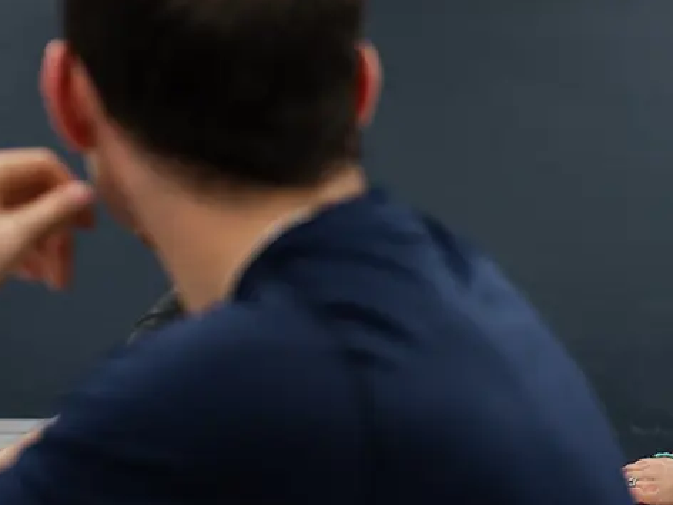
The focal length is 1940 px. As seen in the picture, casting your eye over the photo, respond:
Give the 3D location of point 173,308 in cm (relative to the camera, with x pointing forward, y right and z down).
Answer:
(172, -14, 5)

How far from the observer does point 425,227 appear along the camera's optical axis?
1162 mm

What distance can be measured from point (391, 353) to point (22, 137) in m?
4.37

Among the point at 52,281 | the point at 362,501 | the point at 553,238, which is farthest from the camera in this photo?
the point at 553,238

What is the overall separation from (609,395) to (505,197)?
2.01ft

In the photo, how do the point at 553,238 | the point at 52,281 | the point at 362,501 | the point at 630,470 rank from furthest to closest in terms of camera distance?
the point at 553,238
the point at 630,470
the point at 52,281
the point at 362,501

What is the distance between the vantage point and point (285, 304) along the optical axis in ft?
3.45

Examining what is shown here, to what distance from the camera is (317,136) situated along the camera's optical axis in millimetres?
1167

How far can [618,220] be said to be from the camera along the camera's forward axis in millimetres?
5299

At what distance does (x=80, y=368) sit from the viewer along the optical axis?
530 cm

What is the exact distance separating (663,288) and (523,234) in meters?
0.41

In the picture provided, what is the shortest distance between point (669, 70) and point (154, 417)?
4474mm

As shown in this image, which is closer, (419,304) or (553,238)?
(419,304)

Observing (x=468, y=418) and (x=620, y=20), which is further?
(x=620, y=20)

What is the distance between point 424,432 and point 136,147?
0.94ft

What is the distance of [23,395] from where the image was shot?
5300 mm

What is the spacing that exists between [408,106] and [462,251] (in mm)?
4163

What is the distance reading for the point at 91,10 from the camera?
1.16 m

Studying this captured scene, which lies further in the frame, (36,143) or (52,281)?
(36,143)

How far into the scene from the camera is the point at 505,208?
5306 mm

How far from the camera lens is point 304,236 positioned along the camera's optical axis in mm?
1107

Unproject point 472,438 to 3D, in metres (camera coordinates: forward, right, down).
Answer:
(1.02, 0.07, 0.10)

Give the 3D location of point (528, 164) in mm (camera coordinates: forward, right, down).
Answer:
(5316, 521, -241)
